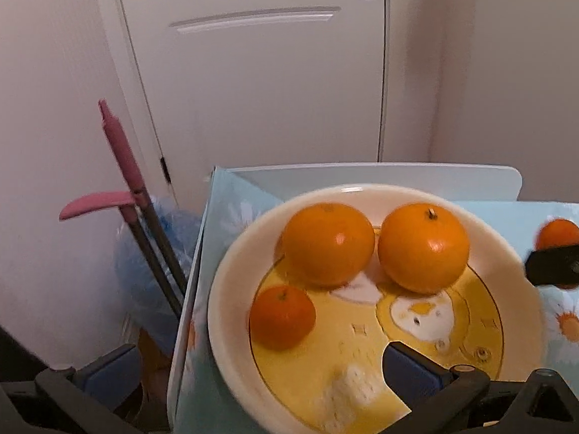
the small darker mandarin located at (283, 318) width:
3.7 cm
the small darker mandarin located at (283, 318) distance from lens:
20.0 cm
